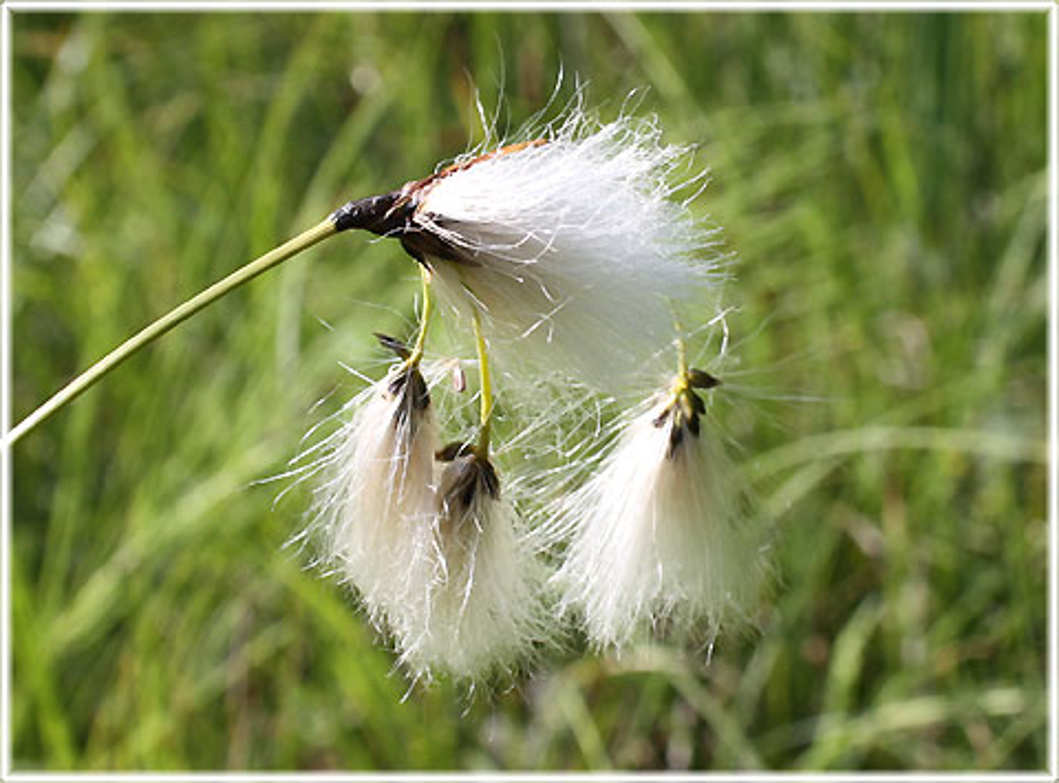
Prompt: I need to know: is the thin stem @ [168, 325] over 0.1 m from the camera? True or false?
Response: True.

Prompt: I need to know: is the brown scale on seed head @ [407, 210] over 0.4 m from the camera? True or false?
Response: False.

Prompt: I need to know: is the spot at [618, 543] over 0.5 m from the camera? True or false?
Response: False.

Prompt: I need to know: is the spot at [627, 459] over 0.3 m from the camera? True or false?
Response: False.

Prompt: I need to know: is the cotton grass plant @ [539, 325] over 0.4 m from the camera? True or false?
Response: False.

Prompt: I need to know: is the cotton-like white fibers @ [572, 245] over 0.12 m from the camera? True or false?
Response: True.

